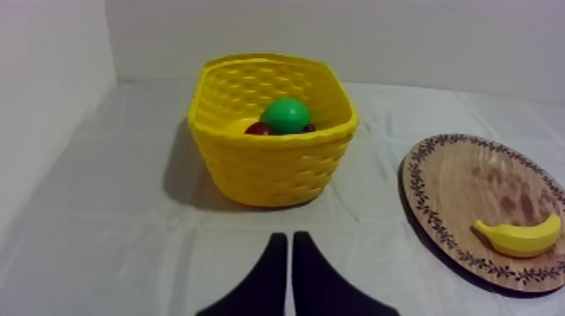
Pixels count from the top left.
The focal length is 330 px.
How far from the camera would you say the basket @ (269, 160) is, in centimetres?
31.2 cm
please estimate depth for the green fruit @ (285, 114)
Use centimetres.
43.9 cm
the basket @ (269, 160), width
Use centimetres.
16.6 cm
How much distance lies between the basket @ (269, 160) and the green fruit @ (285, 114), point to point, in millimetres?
142 mm
